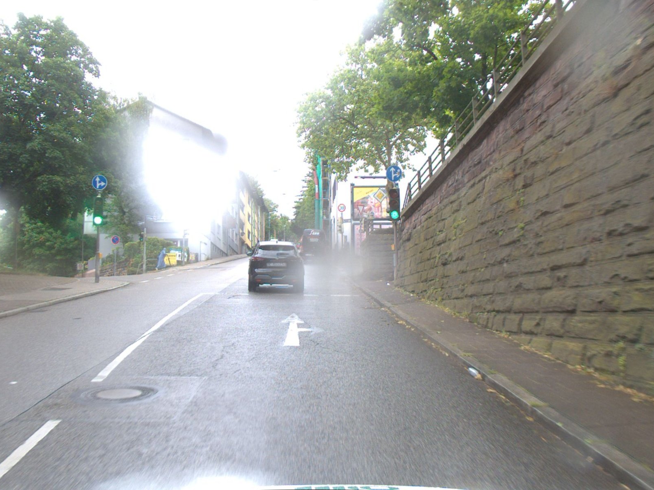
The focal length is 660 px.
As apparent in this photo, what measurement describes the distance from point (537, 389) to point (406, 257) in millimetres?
14808

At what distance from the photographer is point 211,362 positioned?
8641 millimetres

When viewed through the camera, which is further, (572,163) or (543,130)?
(543,130)

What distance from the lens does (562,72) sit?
1011 centimetres

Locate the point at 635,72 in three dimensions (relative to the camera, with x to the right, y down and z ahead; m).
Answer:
(3.60, -1.91, 7.76)

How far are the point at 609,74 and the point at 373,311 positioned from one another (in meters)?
8.54

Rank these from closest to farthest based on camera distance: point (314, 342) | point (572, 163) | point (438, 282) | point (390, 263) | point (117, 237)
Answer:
point (572, 163) < point (314, 342) < point (438, 282) < point (390, 263) < point (117, 237)

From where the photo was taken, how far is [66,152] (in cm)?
3009

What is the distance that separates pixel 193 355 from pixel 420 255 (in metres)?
11.4

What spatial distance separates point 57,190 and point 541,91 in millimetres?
29977

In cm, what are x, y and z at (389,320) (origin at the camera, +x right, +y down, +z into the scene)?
(131, 152, 1394)

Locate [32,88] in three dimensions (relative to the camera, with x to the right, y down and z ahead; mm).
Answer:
(-13542, -6842, 30002)

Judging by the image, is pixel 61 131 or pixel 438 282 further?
pixel 61 131

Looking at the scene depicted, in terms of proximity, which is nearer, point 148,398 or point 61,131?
point 148,398

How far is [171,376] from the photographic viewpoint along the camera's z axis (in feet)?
25.4

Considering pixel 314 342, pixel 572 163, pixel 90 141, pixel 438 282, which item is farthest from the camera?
pixel 90 141

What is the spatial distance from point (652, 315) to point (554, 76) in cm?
517

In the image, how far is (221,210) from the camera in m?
64.7

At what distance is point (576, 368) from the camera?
25.7 ft

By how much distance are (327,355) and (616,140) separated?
4.57 metres

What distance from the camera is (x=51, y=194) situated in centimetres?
3565

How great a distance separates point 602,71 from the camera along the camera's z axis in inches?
328

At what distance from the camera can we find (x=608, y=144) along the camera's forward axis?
8246 millimetres
